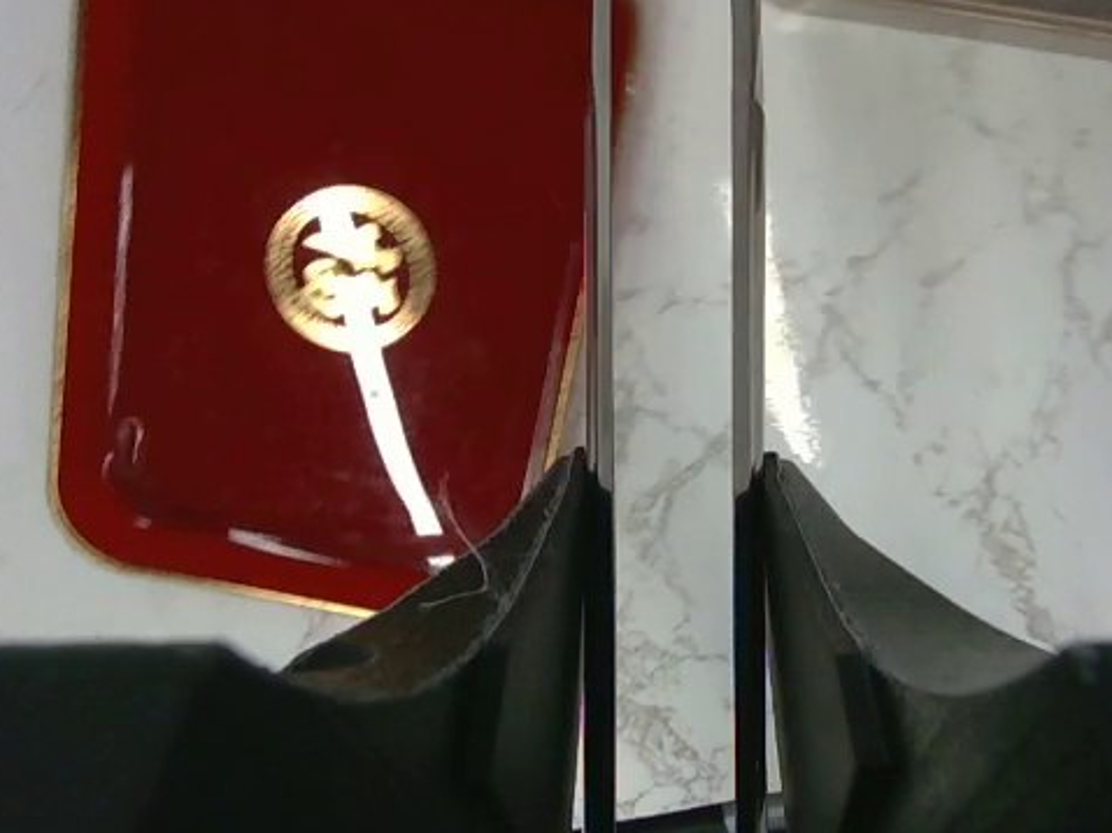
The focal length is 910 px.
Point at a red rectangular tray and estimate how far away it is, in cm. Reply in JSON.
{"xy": [326, 247], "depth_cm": 30.8}
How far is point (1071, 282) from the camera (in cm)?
32.3
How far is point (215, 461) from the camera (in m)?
0.326
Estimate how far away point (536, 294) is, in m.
0.315
